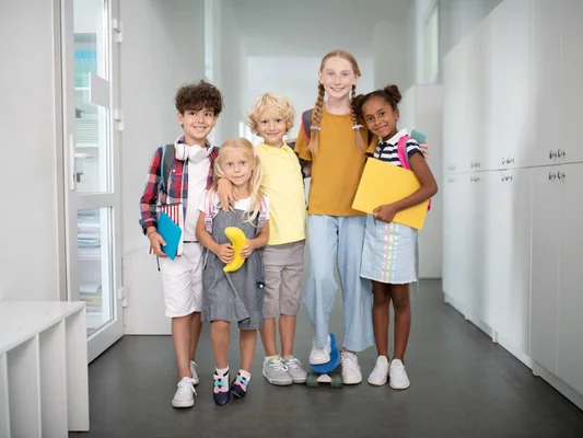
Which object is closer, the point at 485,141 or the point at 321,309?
the point at 321,309

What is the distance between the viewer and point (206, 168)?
2254mm

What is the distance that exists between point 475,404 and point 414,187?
845 millimetres

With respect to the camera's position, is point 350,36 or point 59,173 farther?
point 350,36

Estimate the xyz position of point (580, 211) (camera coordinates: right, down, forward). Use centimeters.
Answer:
(101, -2, 204)

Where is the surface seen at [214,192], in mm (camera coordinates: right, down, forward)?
(-286, -100, 2172)

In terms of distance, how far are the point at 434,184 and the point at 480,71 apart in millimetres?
1234

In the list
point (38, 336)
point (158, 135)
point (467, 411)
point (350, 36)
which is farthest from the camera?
point (350, 36)

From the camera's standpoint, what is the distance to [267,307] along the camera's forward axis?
2.30 metres

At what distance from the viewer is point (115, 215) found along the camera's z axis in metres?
3.11

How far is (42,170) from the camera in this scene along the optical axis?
2249mm

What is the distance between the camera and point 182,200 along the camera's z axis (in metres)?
2.22

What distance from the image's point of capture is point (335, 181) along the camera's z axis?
92.0 inches

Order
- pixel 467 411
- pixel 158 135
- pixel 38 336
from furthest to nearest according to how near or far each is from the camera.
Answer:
pixel 158 135 → pixel 467 411 → pixel 38 336

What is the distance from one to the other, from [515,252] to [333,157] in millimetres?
993

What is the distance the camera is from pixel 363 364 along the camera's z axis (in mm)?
2672

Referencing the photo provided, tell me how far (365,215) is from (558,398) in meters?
1.01

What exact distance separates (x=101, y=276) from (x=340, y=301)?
1903 mm

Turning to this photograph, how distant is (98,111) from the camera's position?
291cm

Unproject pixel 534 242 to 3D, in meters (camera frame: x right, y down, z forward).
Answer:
(1.01, 0.10, 2.43)

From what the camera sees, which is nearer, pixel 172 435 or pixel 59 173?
pixel 172 435

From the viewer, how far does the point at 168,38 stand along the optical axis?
403cm

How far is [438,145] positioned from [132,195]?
2807 millimetres
